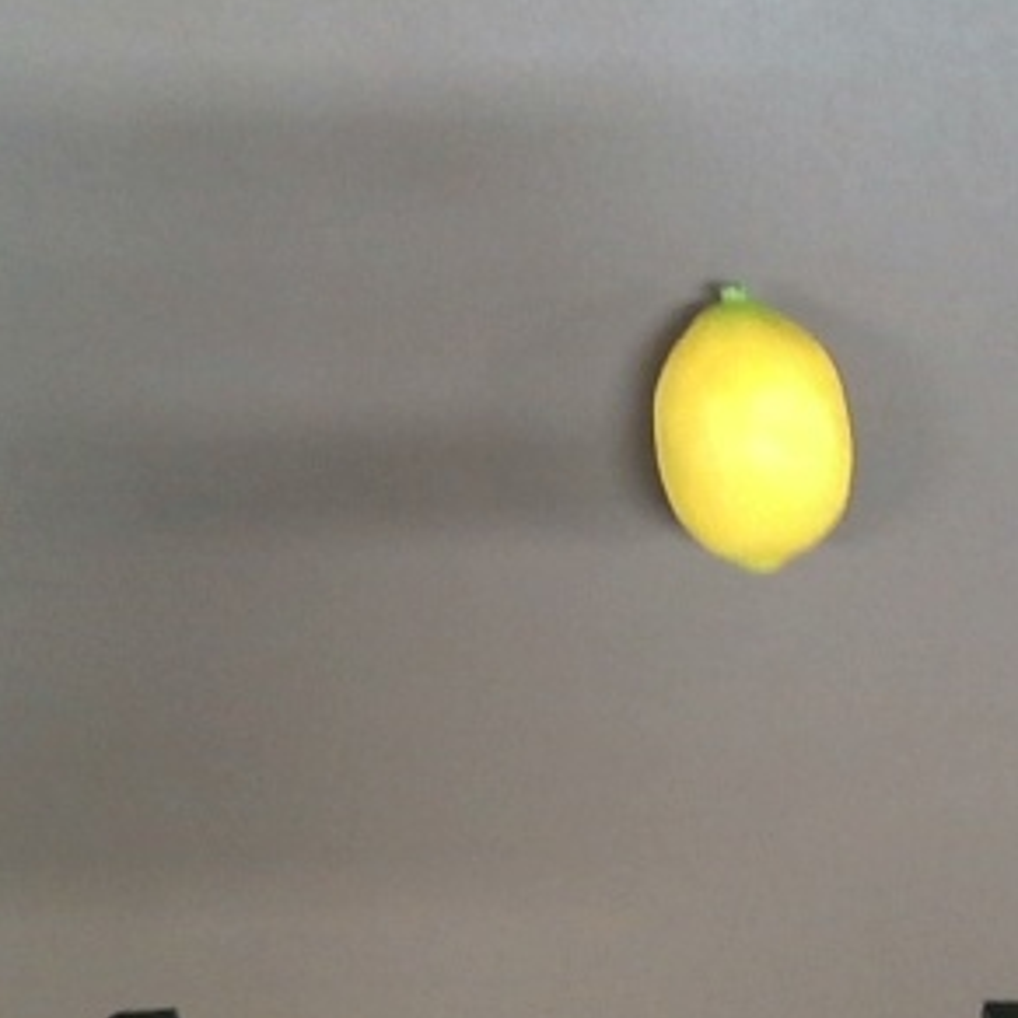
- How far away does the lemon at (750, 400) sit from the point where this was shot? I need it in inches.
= 15.9
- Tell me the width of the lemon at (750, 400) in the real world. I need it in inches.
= 2.9
